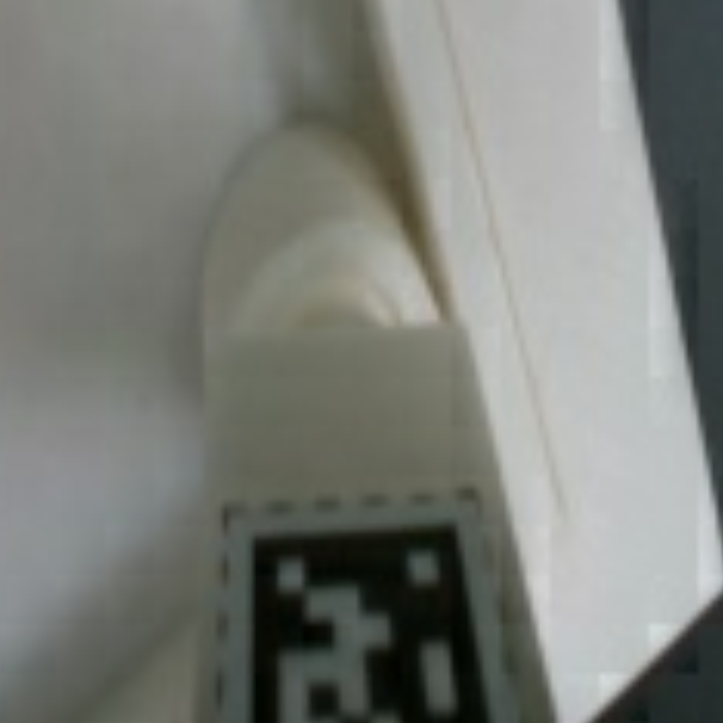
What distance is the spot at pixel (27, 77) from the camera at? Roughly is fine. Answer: 6 in from the camera.
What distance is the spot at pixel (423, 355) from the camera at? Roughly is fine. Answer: 4 in from the camera.
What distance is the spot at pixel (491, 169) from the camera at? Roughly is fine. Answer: 5 in from the camera.
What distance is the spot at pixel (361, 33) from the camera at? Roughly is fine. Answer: 6 in from the camera.
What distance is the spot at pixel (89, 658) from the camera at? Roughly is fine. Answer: 6 in from the camera.
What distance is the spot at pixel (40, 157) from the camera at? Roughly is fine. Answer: 6 in from the camera.
